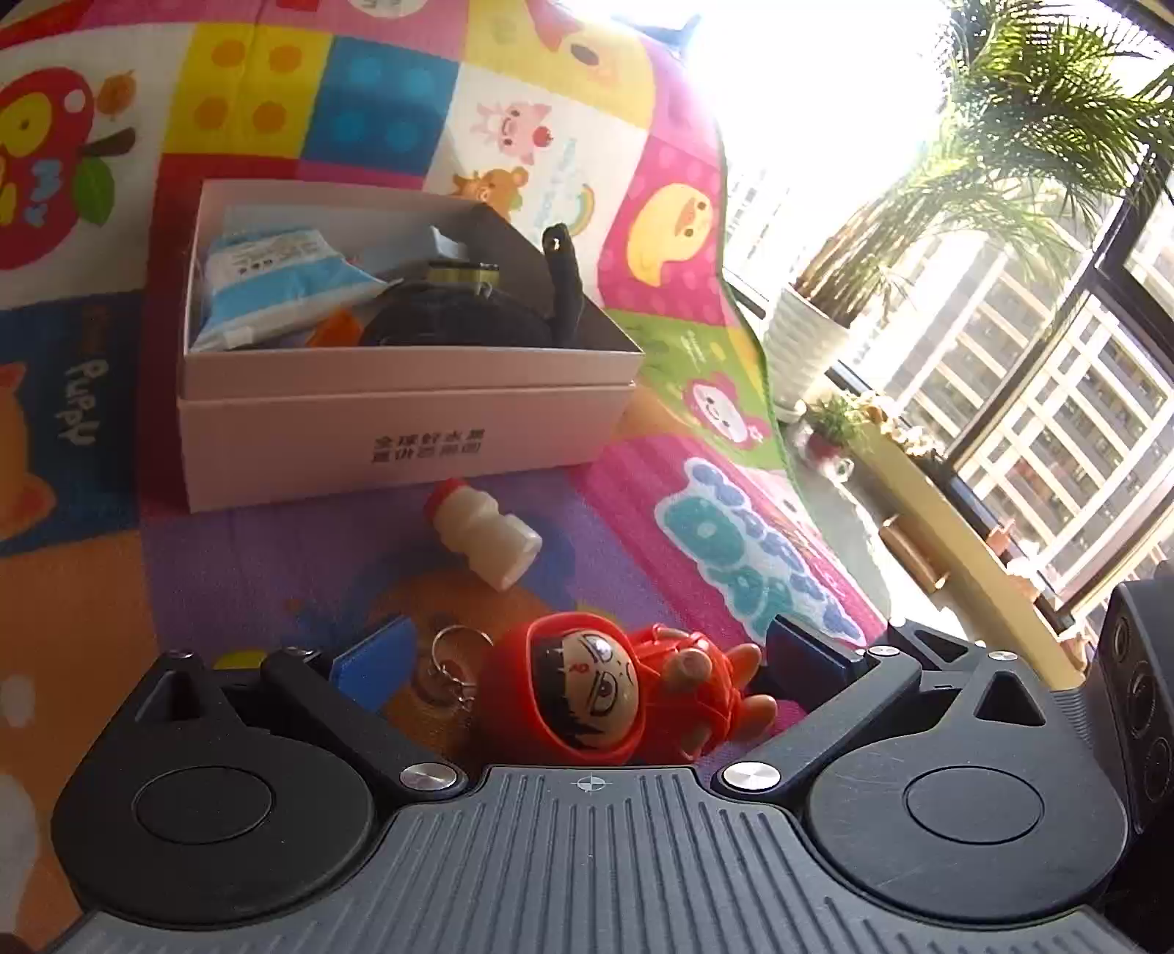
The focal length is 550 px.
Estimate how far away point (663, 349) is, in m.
0.534
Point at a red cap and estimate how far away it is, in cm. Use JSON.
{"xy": [442, 492], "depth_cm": 20.7}
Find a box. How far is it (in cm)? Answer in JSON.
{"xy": [283, 422], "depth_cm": 16.4}
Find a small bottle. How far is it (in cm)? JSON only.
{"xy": [499, 544], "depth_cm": 19.7}
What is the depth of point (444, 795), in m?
0.058
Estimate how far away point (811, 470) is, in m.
1.697
